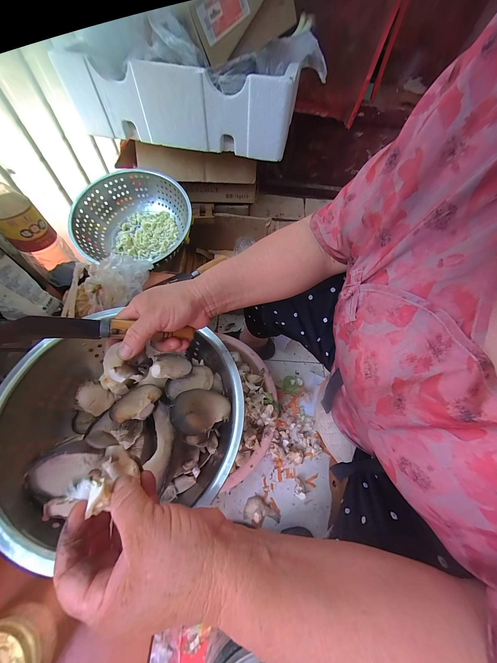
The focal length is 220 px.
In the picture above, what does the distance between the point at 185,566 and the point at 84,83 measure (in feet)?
3.13

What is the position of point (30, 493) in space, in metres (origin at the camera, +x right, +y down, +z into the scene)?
(-0.305, 0.226, 0.311)

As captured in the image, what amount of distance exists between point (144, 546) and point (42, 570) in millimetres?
234

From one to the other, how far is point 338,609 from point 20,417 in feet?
1.53

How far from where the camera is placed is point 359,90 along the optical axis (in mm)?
917

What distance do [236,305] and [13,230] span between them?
0.42 meters

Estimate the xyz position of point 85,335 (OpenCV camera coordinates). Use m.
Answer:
(-0.180, 0.005, 0.245)

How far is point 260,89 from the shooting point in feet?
1.65

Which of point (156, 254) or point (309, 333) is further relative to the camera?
point (156, 254)

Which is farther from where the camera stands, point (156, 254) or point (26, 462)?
point (156, 254)

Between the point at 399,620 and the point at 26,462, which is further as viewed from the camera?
the point at 26,462

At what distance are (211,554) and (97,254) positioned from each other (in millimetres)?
759

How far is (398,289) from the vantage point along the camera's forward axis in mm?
203

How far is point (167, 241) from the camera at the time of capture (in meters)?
0.71

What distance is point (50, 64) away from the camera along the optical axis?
539mm

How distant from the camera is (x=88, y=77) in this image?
54.5 cm

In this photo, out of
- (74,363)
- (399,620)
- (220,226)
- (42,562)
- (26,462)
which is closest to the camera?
(399,620)

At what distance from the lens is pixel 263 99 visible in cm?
51.4

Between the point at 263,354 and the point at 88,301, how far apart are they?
52.3 cm

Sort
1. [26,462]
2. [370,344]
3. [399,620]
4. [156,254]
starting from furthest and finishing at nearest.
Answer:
[156,254]
[26,462]
[370,344]
[399,620]

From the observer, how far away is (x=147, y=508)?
160mm

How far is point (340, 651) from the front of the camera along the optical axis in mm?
135

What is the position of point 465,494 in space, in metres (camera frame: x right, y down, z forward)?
(0.157, 0.118, 0.161)
